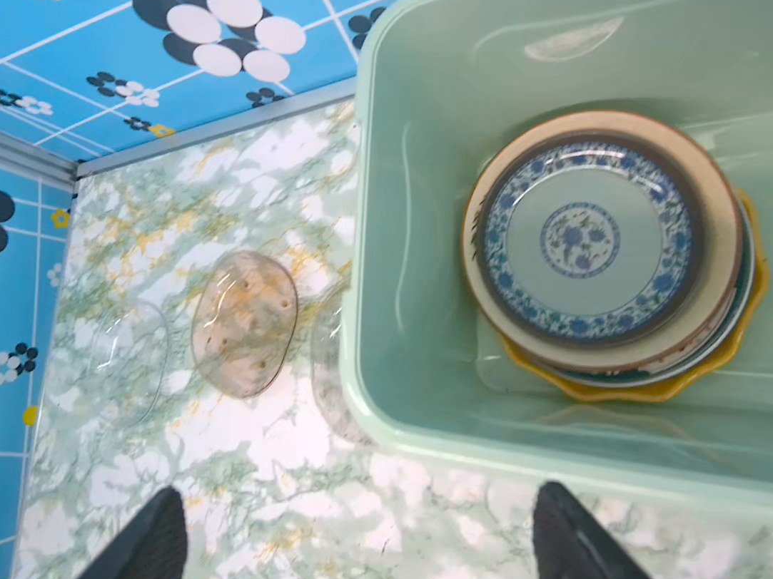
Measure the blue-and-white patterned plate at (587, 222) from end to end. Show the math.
Physical span ≈ 13.7 cm
Opposite edges: (567, 143), (608, 342)
Span in the image = √((608 - 567)² + (342 - 143)²) = 203 px
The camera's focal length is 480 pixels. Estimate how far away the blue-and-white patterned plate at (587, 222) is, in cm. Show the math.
Distance from the camera = focal length · physical span / span in the image = 480 · 13.7 / 203 = 32.4 cm
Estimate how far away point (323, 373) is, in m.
0.472
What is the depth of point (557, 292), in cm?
34.7
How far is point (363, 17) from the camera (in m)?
0.481
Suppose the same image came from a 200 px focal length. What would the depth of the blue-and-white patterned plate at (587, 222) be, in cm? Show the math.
Distance from the camera = focal length · physical span / span in the image = 200 · 13.7 / 203 = 13.5 cm
